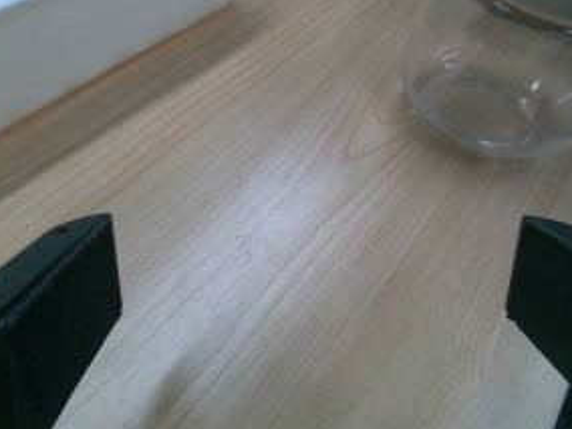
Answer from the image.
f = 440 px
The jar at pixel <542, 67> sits 13.6 cm from the camera.
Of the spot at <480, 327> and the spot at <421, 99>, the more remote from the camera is the spot at <421, 99>.
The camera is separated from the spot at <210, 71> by 20.2 cm.
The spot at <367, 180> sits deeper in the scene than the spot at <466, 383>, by 4.0 cm.
